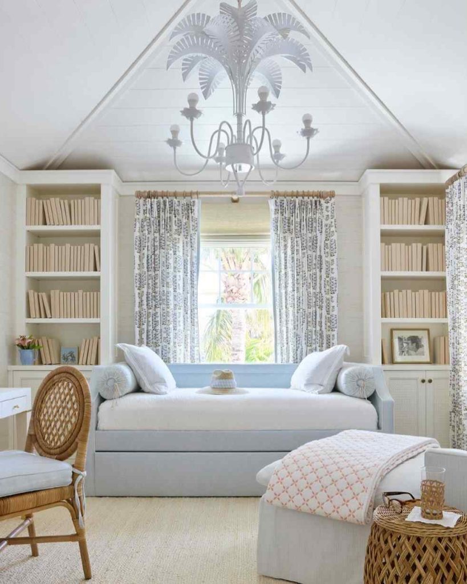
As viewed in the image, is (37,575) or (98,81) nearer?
(37,575)

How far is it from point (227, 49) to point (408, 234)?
296 cm

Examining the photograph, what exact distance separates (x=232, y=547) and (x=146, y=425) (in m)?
1.21

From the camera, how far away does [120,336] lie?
5.26m

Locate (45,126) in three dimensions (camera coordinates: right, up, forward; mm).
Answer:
(-1361, 1194, 4398)

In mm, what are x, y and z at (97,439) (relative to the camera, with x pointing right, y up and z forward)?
(-884, -960, 3947)

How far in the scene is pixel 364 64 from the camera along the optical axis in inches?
156

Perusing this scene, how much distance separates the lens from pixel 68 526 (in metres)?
3.29

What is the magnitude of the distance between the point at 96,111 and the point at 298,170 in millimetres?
1780

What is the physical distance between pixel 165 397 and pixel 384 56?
2.60 metres

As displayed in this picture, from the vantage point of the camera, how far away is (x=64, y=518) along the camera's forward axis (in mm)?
3447

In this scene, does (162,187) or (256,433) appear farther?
(162,187)

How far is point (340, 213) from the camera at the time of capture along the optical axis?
17.5 feet

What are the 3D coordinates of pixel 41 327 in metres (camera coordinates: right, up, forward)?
(-1.64, -0.31, 5.22)

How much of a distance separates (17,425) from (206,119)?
8.19ft

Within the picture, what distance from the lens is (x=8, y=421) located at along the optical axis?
4.69 m

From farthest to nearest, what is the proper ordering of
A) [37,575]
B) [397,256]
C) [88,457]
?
[397,256] → [88,457] → [37,575]

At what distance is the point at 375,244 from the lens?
4.93 metres

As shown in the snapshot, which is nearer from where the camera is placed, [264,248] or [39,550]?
[39,550]

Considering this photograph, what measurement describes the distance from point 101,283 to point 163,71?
1.75 m

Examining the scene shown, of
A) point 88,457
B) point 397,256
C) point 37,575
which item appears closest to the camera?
point 37,575

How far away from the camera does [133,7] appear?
11.5ft

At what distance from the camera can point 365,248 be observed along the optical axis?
17.0 feet
